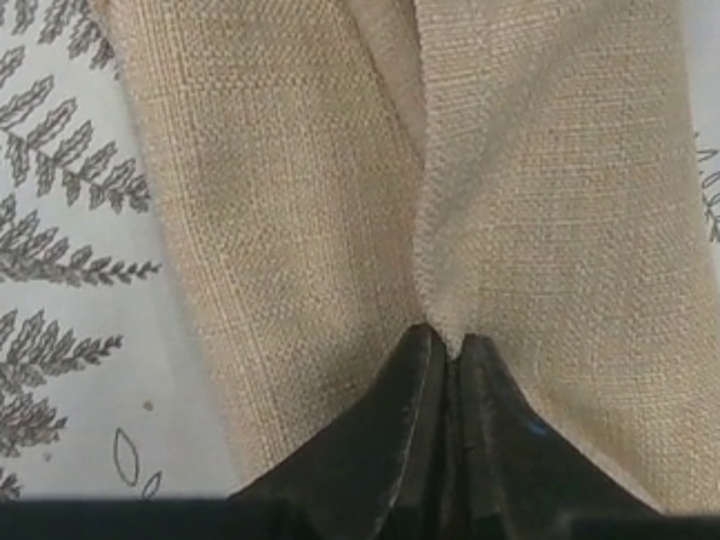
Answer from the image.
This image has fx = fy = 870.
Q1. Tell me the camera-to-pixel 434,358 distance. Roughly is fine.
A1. around 13 centimetres

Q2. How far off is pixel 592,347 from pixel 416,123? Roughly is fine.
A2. around 5 centimetres

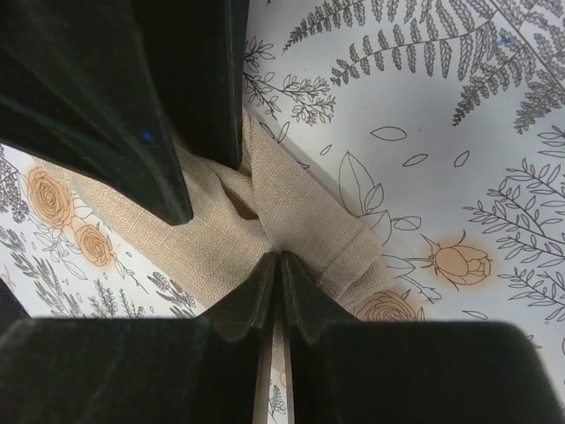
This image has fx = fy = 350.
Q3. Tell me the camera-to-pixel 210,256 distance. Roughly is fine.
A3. around 15 centimetres

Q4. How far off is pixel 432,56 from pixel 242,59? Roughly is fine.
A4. around 6 centimetres

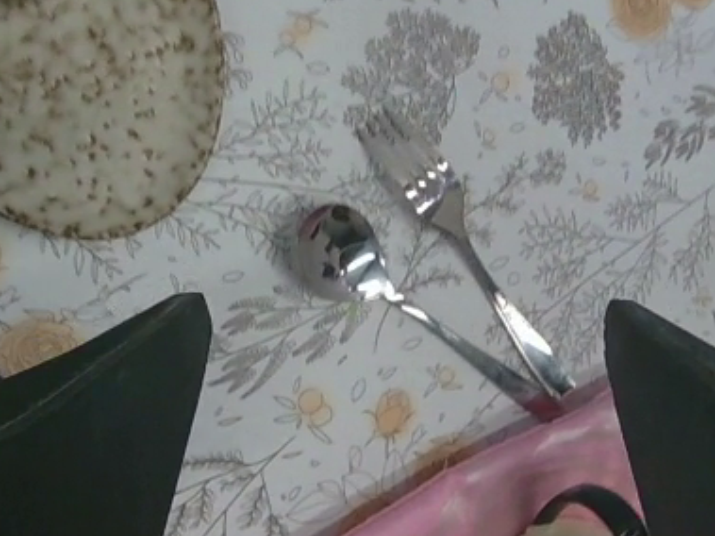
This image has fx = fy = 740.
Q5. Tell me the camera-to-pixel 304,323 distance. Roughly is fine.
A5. around 30 centimetres

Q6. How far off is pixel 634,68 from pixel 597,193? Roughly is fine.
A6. around 7 centimetres

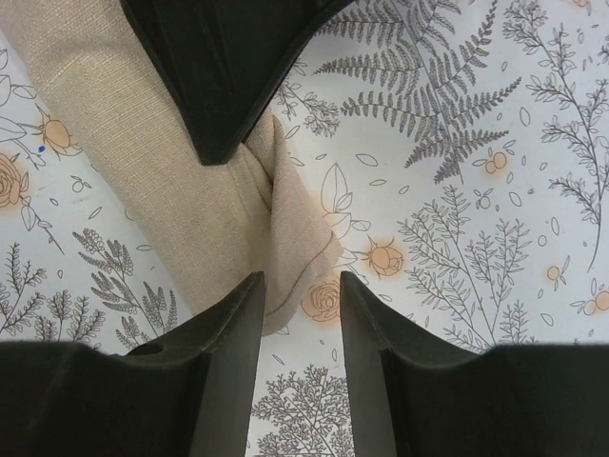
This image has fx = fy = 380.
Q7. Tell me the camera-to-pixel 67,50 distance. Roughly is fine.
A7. around 14 centimetres

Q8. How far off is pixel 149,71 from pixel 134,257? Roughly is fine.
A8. around 9 centimetres

